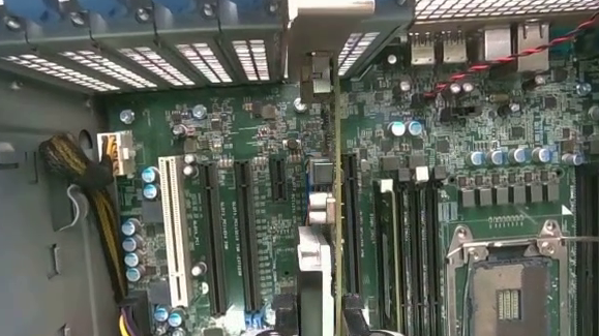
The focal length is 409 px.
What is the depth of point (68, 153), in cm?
16.9
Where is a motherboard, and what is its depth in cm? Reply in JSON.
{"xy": [459, 136], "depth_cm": 24.1}
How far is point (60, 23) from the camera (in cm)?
12.5
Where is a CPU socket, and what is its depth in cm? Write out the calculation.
Position in the image: (507, 302)
Edges: (447, 288), (568, 285)
Span in the image = √((568 − 447)² + (288 − 285)²) = 121 px
True span ≈ 7.6 cm
Distance = focal length × true span ÷ span in the image = 409 × 7.6 ÷ 121 = 25.7 cm
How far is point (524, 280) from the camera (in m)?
0.25
